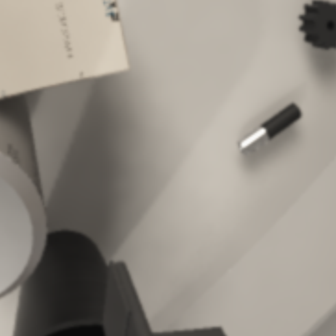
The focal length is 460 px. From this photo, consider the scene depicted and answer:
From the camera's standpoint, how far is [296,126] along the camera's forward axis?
0.293 m

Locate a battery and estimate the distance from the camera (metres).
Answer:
(270, 130), 0.275 metres

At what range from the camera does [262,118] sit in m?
0.283

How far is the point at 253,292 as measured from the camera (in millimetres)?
287

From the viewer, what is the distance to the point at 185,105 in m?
0.264

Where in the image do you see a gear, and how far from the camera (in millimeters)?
[323,25], 259 millimeters

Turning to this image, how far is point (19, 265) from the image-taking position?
11.9cm
